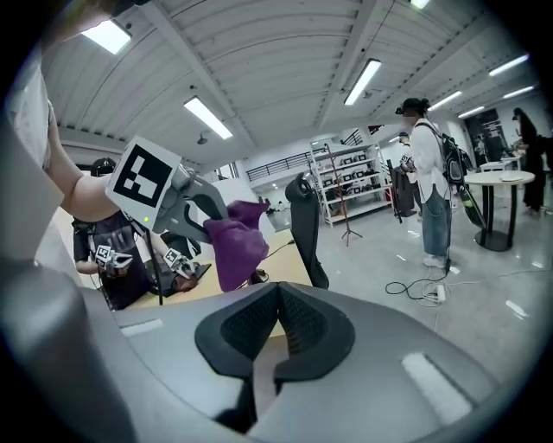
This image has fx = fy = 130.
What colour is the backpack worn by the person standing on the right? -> The backpack is black.
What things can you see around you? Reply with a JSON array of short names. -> ["gripper fingers", "cloth", "table", "office chair", "shelving unit", "tripod", "people", "backpack", "round table", "cable", "ceiling lights", "square marker"]
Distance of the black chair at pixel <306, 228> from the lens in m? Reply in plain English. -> 0.63m, roughly.
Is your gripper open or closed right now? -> Closed, or very nearly so
